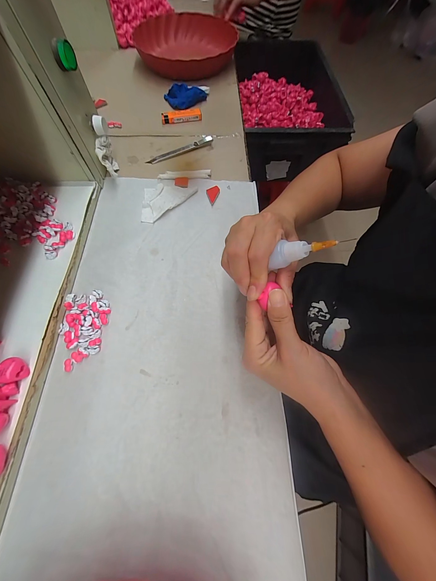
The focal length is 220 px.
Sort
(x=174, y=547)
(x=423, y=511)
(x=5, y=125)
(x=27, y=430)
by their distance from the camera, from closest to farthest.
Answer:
(x=423, y=511)
(x=174, y=547)
(x=27, y=430)
(x=5, y=125)

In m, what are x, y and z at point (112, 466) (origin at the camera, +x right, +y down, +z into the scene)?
(-0.107, 0.175, 0.229)

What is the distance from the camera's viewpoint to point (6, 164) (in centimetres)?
31.5

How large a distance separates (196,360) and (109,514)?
0.157 metres

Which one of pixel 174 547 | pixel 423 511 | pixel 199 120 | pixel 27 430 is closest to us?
pixel 423 511

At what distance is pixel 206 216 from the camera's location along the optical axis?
35.0 cm

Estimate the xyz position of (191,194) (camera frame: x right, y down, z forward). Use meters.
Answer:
(-0.046, -0.161, 0.361)

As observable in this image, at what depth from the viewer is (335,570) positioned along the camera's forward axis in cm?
73.2

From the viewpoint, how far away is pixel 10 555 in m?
0.202

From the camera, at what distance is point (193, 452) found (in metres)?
0.233

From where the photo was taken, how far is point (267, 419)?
0.245m

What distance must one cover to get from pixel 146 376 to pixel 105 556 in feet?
0.487

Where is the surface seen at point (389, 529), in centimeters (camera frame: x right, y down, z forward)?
(14.3, 20.0, 20.0)

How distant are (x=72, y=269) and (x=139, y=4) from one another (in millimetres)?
845

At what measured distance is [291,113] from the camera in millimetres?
665

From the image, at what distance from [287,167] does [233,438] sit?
0.702 metres

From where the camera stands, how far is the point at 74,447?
23.2 cm

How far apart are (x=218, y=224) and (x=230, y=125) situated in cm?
29.1

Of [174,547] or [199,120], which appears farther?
[199,120]

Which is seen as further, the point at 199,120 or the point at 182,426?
the point at 199,120

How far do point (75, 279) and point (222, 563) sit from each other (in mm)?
337

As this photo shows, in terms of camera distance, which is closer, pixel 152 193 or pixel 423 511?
pixel 423 511

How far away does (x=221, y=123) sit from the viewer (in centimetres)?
47.4
